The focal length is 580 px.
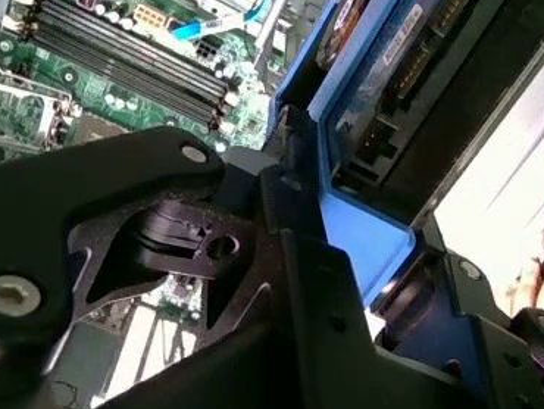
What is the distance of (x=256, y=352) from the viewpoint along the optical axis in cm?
8.0

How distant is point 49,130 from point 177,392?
1.310 ft

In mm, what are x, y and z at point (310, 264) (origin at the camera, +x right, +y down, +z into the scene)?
(6, 9, 91)

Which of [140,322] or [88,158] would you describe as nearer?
[88,158]

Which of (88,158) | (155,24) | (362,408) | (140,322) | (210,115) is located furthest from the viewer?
(140,322)

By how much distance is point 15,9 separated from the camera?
0.38 m

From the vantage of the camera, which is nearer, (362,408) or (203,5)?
(362,408)

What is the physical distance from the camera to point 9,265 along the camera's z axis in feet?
0.23

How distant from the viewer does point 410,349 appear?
11.8 cm

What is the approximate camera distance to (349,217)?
130 mm

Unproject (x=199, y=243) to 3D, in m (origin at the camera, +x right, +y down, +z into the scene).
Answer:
(-0.013, 0.007, 0.107)

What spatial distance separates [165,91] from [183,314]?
0.663ft

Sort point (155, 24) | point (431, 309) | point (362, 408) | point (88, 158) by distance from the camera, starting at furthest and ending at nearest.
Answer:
point (155, 24)
point (431, 309)
point (88, 158)
point (362, 408)

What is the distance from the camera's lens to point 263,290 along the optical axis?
9.4 cm

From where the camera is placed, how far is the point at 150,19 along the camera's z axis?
0.39m

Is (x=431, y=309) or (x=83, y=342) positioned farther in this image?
(x=83, y=342)

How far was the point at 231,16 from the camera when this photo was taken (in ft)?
1.13

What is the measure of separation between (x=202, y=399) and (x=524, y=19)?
0.09 metres

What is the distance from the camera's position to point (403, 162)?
13.0 centimetres

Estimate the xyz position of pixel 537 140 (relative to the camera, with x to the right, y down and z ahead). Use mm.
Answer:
(209, -50, 443)

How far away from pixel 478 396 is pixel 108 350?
1.326 feet

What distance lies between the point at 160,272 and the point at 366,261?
1.95 inches

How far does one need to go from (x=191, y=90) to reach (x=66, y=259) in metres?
0.35
